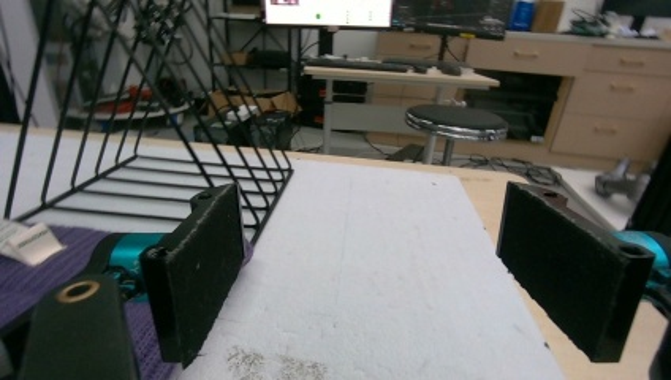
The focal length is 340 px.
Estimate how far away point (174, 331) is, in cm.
6.6
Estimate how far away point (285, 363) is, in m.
0.172
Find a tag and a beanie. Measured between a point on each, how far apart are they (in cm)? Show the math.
Tag: pixel (24, 241), depth ≈ 19.9 cm
Beanie: pixel (40, 262), depth ≈ 20.1 cm
Difference in the image plane ≈ 1.4 cm
Depth difference = 20.1 - 19.9 = 0.2 cm
Distance = √(difference in the image plane² + depth difference²) = √(1.4² + 0.2²) = 1.4 cm
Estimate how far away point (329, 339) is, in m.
0.186
